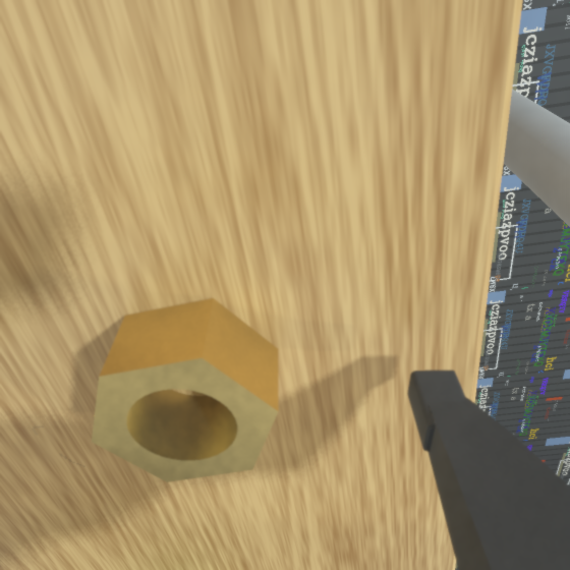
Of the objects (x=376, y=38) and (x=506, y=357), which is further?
(x=506, y=357)

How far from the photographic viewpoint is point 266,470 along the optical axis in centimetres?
15.2

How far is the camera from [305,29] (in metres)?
0.081

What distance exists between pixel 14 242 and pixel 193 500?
10.3 cm

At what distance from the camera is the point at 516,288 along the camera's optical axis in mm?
1222

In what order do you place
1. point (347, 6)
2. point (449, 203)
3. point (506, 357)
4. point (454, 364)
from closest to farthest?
point (347, 6)
point (449, 203)
point (454, 364)
point (506, 357)

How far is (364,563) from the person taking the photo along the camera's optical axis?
18.7 centimetres

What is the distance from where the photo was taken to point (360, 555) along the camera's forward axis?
18.3 centimetres

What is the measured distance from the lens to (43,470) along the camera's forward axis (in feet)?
0.495

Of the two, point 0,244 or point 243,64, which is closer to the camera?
point 243,64

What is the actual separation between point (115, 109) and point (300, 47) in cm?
3.5

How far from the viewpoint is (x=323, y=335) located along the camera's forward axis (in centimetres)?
12.0

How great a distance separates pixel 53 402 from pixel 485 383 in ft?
4.815

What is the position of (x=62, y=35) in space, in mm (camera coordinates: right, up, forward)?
(-37, 42, 81)

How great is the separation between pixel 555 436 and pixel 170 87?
5.944 feet

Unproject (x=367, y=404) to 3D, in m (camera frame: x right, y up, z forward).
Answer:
(0.023, -0.034, 0.134)

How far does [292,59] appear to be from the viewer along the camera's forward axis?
0.273 feet
